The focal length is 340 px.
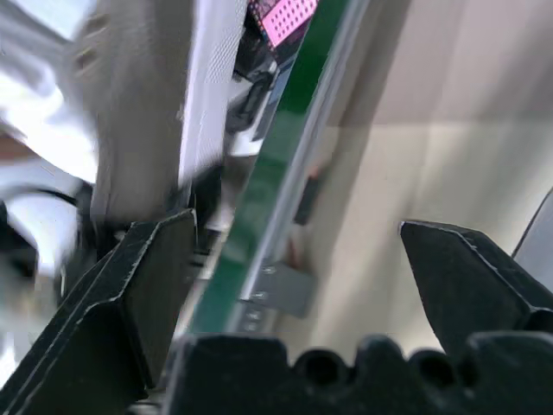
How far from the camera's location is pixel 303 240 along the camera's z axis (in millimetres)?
372

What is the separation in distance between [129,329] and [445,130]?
0.296 meters

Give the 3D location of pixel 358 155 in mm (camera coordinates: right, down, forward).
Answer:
(89, -56, 365)

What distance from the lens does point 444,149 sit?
279 millimetres

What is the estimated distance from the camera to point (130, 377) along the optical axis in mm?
66

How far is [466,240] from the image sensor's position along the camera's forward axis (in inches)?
2.94

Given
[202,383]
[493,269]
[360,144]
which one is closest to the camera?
[202,383]

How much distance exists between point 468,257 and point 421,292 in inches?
1.00

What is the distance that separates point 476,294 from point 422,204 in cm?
21.6

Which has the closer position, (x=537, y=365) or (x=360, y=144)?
(x=537, y=365)

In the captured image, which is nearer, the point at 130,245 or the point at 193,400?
the point at 193,400

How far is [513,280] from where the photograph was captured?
6.4 cm

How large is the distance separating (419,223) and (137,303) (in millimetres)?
76

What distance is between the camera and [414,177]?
29.2 centimetres

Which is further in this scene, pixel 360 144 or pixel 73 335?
pixel 360 144

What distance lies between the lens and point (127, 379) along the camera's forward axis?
0.214 feet

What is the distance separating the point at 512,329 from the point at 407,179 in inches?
9.87

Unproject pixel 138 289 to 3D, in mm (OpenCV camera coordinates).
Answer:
(-25, 15, 63)

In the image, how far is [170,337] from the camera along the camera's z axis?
7.9cm

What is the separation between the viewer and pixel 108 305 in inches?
2.28

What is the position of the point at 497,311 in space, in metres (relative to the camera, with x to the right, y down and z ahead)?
(0.043, 0.020, 0.065)

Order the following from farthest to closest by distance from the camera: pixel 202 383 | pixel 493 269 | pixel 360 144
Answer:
pixel 360 144, pixel 493 269, pixel 202 383
